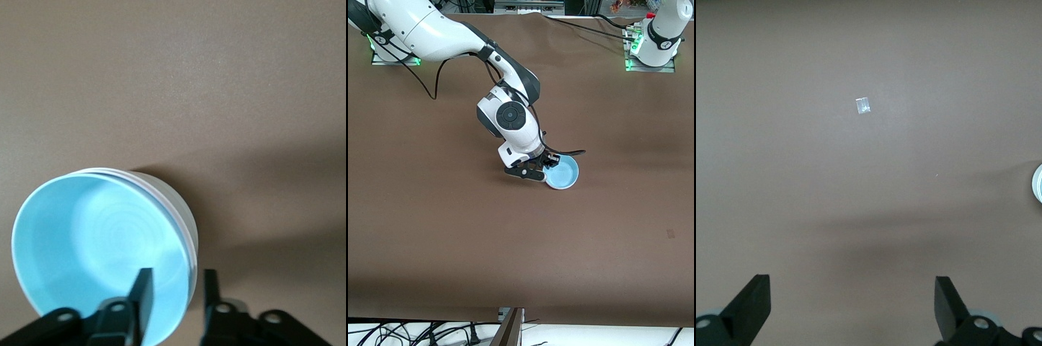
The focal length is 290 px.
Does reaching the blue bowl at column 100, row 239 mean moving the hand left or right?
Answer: Left
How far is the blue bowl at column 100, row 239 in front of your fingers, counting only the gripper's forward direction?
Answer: 60 millimetres
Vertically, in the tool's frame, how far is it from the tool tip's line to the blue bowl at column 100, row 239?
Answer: Up 7 millimetres
